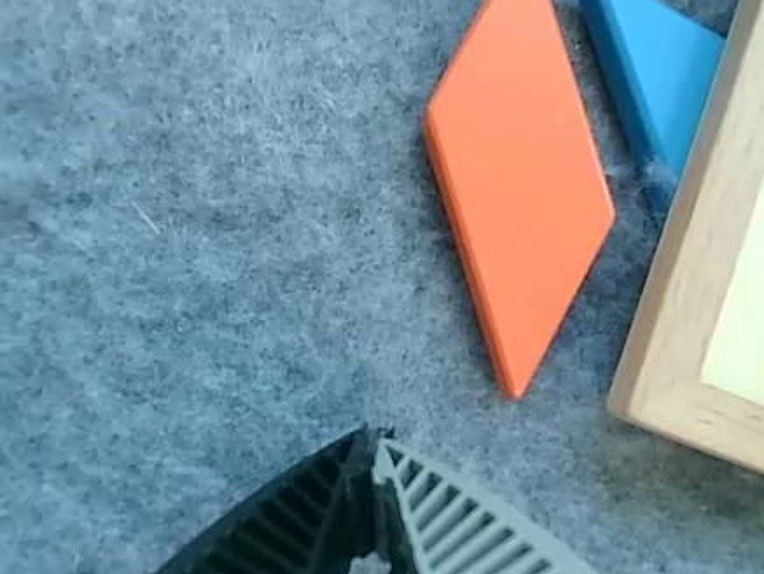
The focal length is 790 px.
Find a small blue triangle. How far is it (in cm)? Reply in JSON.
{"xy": [656, 62], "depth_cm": 13.0}
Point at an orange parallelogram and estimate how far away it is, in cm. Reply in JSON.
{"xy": [520, 202], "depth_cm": 12.6}
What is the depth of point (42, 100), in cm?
12.7
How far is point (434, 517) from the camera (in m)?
0.105
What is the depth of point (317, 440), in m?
0.130
